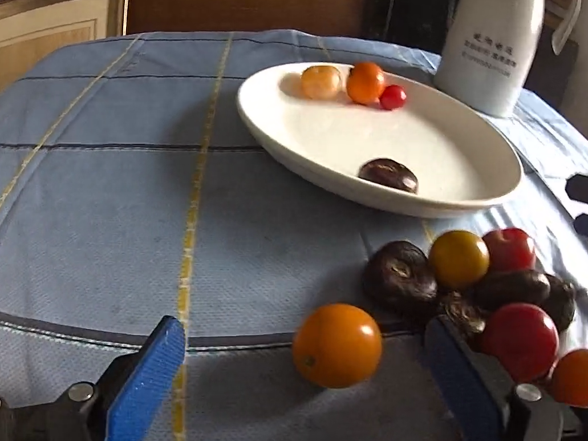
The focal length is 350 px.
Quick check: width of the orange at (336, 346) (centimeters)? ~3.7 cm
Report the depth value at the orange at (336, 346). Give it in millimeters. ~129 mm
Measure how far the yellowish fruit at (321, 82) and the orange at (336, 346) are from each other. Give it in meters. ~0.275 m
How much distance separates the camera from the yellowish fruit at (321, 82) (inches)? ~12.9 in
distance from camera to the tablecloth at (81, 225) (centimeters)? ~18.9 cm
